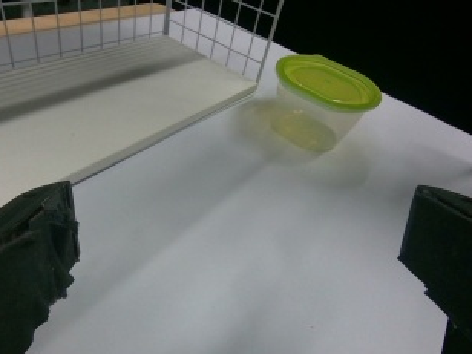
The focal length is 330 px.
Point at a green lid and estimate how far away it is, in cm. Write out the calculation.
Location: (317, 78)
Edges: (278, 61), (377, 105)
Apparent size = √((377 − 278)² + (105 − 61)²) = 108 px
Real size ≈ 10.2 cm
Distance = focal length × real size / apparent size = 330 × 10.2 / 108 = 31.2 cm
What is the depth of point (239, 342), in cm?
18.3
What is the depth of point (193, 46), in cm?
45.7
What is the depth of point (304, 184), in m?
0.29
